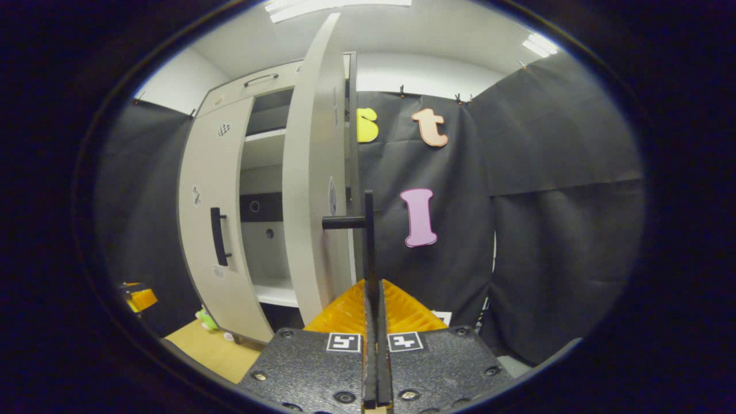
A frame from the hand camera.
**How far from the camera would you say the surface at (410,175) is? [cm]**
93.0 cm

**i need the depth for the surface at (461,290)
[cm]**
92.1 cm

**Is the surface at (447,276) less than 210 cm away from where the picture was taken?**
yes

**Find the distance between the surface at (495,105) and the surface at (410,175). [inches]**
28.9 in

